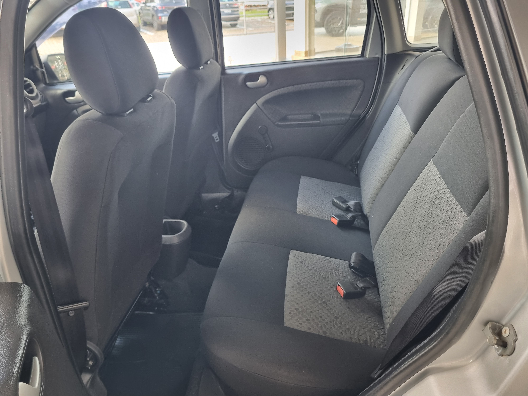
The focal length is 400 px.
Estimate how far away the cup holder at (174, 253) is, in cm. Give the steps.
Edge pixels: (180, 219), (167, 279)
True size ≈ 26.1 cm
Size in the image = sqrt((180 - 167)^2 + (279 - 219)^2) = 61 px
Depth = focal length * true size / size in the image = 400 * 26.1 / 61 = 171.1 cm
